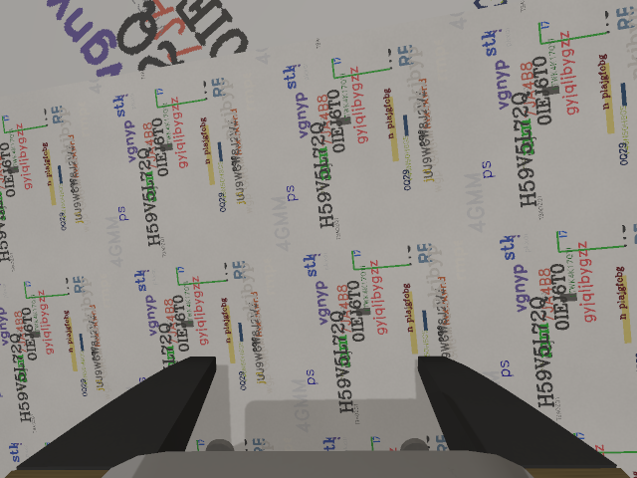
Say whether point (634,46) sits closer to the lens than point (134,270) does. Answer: Yep.
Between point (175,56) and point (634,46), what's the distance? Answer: Roughly 14.5 cm.
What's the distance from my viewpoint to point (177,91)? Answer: Roughly 14.7 cm.
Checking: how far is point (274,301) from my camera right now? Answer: Roughly 14.5 cm.
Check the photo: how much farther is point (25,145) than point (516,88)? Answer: Roughly 2.9 cm.
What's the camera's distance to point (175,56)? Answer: Roughly 14.7 cm.
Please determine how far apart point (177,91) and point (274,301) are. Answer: Roughly 8.1 cm.
